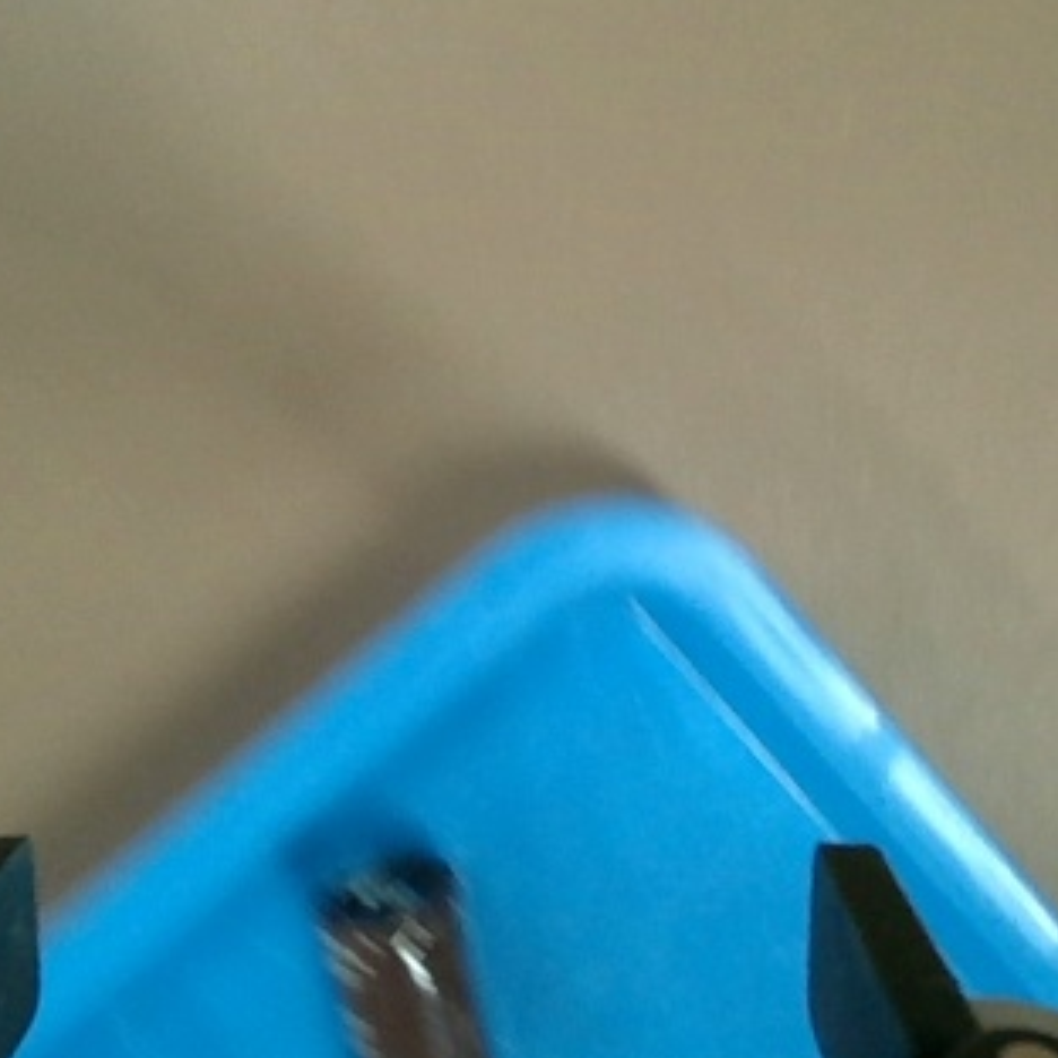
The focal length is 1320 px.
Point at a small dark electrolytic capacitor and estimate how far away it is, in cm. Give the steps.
Pixel: (395, 927)
Opposite edges: (354, 1043), (477, 1016)
Apparent size = √((477 - 354)² + (1043 - 1016)²) = 126 px
Real size ≈ 2.4 cm
Distance from the camera = focal length · real size / apparent size = 1320 · 2.4 / 126 = 25.1 cm
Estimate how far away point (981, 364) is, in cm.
27.0
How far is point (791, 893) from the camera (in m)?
0.28
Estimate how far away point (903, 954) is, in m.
0.12
